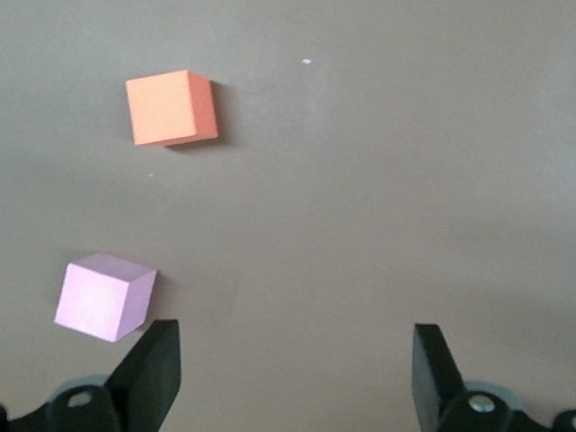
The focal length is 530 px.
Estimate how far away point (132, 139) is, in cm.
55.0
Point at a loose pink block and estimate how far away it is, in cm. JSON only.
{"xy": [103, 296], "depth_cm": 49.5}
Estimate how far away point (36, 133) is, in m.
0.56
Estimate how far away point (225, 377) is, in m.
0.55
